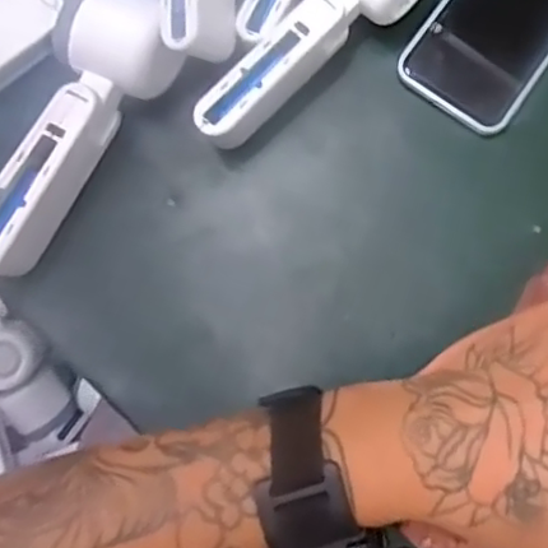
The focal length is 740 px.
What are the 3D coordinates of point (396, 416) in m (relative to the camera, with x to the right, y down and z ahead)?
(0.053, 0.057, 0.326)

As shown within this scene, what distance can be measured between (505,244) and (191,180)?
7.03 inches

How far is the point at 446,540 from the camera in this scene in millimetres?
350

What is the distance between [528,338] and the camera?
12.67 inches

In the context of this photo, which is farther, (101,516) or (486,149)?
(486,149)

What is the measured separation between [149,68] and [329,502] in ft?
0.77

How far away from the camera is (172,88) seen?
0.42 metres

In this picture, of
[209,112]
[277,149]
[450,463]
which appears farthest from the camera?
[277,149]

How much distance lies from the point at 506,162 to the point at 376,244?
8.6 cm

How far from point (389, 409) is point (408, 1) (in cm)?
22.9

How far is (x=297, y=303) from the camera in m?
0.42

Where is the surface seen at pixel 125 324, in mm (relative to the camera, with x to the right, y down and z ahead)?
(-74, 22, 423)

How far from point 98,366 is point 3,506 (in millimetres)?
95

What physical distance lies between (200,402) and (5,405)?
0.43 metres

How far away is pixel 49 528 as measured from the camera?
1.087ft

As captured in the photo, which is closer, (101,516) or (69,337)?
(101,516)

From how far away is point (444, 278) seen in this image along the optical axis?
1.327 feet

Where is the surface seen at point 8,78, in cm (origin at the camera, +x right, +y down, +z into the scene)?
(-14.4, -11.0, 42.4)

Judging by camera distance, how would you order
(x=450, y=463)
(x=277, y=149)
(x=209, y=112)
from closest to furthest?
(x=450, y=463) < (x=209, y=112) < (x=277, y=149)

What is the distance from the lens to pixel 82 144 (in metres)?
0.40

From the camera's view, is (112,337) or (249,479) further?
(112,337)

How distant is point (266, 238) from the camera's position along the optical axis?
1.397 feet

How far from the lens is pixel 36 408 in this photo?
31.97 inches
